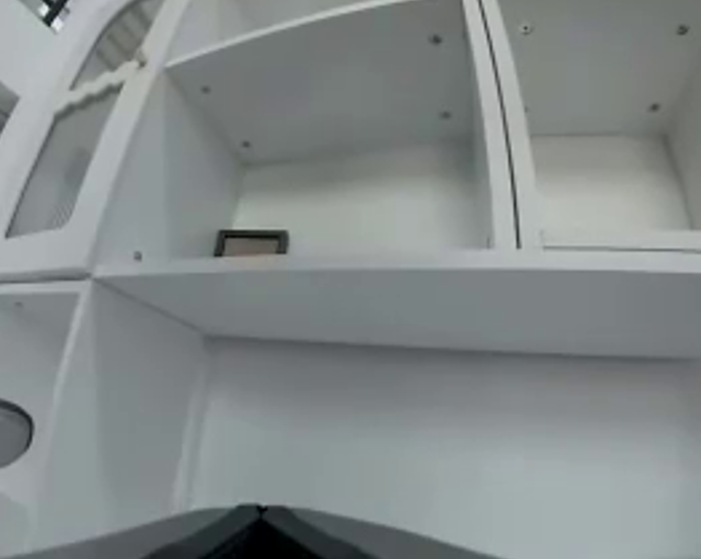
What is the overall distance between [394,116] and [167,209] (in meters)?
0.34

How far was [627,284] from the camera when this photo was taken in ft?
0.88

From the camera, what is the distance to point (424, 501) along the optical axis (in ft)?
1.47

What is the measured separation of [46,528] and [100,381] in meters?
0.17

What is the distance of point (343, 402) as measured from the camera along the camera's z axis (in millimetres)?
516

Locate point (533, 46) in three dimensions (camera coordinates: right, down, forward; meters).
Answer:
(0.218, -0.267, 0.436)

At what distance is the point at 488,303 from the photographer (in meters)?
0.34

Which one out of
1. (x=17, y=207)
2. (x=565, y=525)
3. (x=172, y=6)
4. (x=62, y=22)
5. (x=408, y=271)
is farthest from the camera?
(x=62, y=22)

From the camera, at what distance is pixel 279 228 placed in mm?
629

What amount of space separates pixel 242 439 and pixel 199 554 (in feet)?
1.66

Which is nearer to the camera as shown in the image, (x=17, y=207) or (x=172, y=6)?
(x=17, y=207)

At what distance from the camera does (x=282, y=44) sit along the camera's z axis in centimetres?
46.2

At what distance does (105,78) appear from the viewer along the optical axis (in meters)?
0.51

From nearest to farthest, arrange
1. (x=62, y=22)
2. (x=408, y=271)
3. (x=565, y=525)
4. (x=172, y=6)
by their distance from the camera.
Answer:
(x=408, y=271), (x=565, y=525), (x=172, y=6), (x=62, y=22)

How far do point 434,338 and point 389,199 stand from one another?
23.4cm

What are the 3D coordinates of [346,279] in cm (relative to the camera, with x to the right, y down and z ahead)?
(-0.3, 0.0, 31.8)

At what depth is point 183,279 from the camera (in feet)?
1.17

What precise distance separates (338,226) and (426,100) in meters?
0.21

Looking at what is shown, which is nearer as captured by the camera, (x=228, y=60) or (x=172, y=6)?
(x=228, y=60)

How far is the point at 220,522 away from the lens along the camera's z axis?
0.286 feet

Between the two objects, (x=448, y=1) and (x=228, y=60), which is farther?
(x=228, y=60)

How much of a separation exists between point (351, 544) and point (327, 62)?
0.53 metres

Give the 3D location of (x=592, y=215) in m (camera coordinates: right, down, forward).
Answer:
(0.319, -0.087, 0.514)
